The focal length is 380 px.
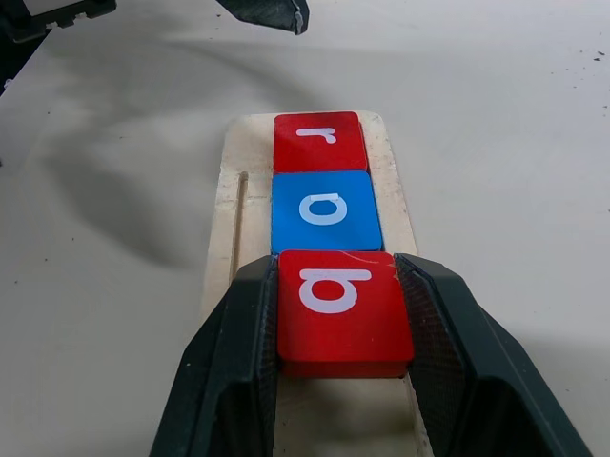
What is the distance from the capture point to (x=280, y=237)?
0.357ft

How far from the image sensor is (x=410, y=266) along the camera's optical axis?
8.8 centimetres

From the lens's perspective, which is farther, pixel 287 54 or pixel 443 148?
pixel 287 54

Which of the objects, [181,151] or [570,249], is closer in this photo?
[570,249]

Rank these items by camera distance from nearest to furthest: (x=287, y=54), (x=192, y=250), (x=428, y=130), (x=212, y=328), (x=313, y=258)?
(x=212, y=328) < (x=313, y=258) < (x=192, y=250) < (x=428, y=130) < (x=287, y=54)

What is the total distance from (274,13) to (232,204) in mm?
57

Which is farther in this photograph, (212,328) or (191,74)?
(191,74)

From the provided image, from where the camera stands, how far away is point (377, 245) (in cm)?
10.7

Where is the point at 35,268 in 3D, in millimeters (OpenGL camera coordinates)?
(-84, -13, -118)

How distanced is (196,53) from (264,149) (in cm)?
8.5

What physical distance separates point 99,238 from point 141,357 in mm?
46

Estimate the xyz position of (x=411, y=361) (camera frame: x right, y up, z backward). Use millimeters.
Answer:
(24, -28, -80)

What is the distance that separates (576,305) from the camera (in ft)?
0.336

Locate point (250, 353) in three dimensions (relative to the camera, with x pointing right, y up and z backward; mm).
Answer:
(-8, -20, -61)

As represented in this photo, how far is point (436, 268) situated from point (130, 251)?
9.2 centimetres

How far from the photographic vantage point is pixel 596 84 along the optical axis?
0.162m

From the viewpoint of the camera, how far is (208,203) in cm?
13.0

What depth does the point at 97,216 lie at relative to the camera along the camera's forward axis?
0.128m

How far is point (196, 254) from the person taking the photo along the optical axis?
11.8 centimetres

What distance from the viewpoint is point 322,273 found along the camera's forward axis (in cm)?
9.4

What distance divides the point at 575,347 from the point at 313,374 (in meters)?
0.069

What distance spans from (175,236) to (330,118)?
69 millimetres

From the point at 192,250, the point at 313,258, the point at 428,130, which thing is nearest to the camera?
the point at 313,258
